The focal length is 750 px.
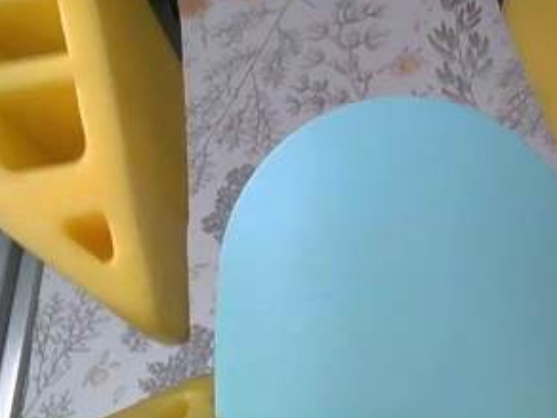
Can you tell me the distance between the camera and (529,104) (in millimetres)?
413

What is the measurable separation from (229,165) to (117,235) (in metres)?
0.343

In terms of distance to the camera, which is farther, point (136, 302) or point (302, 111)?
point (302, 111)

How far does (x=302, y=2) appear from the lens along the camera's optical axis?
491 mm

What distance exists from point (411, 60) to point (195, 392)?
383 mm

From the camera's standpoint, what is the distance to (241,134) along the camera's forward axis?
44.4cm

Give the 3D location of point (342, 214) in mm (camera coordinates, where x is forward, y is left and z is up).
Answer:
(78, -7, -1)

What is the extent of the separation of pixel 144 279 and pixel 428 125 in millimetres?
39

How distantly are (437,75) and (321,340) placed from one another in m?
0.383

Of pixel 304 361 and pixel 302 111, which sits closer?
pixel 304 361

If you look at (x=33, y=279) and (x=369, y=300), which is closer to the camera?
(x=369, y=300)

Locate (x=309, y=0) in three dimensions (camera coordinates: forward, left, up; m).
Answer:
(0.491, -0.021, 0.139)

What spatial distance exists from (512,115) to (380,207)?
0.359m

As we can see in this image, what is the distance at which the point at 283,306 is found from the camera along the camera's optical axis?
0.257ft

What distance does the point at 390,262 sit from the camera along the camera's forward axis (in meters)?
0.077

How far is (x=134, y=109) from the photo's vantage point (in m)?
0.101

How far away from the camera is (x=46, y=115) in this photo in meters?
0.098

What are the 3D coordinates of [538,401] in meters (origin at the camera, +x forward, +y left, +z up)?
(0.073, -0.026, -0.019)

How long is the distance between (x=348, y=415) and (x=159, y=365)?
12.52 inches

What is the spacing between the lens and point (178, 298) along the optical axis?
10.3cm

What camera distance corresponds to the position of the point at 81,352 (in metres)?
0.395
